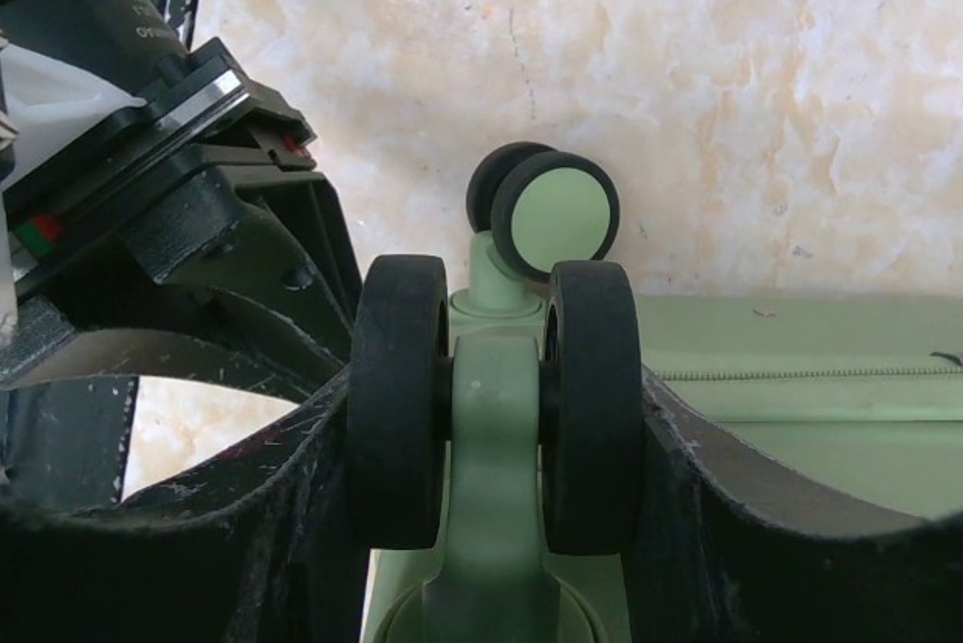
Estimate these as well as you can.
1. How far must the arm move sideways so the gripper is aligned with the black twin-wheel caster near [397, 428]?
0.014 m to the left.
